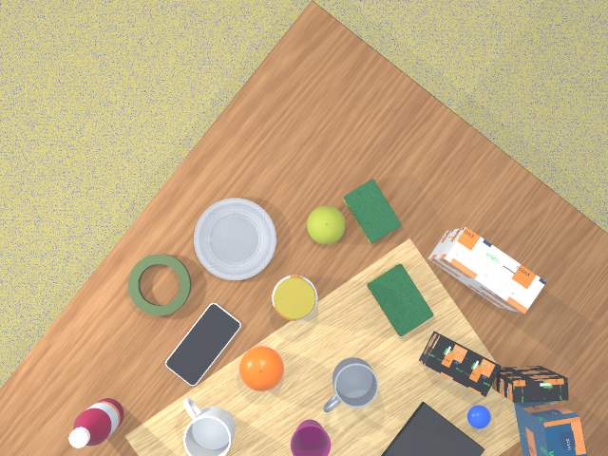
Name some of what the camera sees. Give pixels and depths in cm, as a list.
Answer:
- sponge [400,299]: 171.5 cm

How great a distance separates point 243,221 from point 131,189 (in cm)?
73.4

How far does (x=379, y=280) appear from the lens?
1716 millimetres

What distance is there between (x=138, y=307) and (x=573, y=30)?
136.9 cm

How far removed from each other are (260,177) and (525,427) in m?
0.652

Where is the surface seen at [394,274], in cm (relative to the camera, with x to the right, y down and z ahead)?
(16.4, 8.3, 171.7)

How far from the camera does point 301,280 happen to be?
5.387 feet

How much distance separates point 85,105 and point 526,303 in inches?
52.38

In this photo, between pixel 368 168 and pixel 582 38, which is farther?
pixel 582 38

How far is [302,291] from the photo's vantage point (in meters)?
1.641

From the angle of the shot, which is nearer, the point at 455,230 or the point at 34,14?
the point at 455,230

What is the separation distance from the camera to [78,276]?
7.841 ft

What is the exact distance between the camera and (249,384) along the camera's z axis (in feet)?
5.504

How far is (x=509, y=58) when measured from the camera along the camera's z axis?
2.413 meters

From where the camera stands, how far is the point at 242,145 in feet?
5.753

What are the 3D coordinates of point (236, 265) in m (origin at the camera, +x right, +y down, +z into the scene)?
(-0.124, 0.069, 1.739)

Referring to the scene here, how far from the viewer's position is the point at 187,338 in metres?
1.733

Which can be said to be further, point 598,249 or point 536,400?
point 598,249
